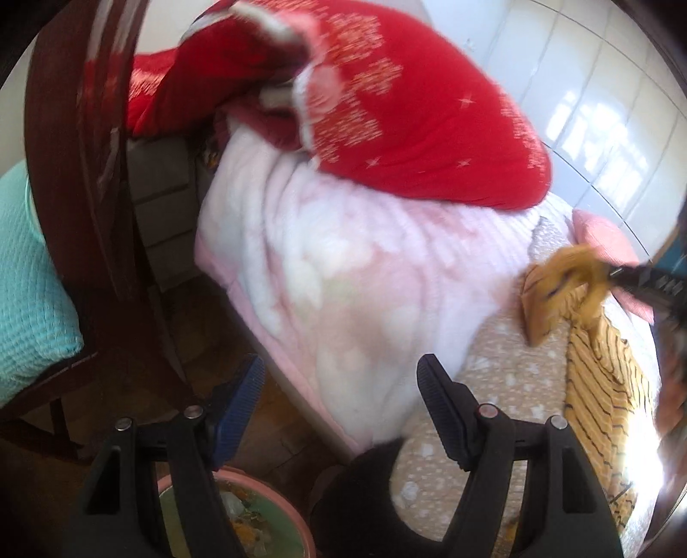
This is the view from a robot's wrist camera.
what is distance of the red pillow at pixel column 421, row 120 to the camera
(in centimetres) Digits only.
23.8
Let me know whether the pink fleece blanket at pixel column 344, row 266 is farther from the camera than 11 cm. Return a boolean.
True
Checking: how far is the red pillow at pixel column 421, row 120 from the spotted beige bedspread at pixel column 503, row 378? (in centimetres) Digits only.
27.8
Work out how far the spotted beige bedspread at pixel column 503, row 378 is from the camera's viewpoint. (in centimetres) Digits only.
20.4
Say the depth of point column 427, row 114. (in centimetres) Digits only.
23.1
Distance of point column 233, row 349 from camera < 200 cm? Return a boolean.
True
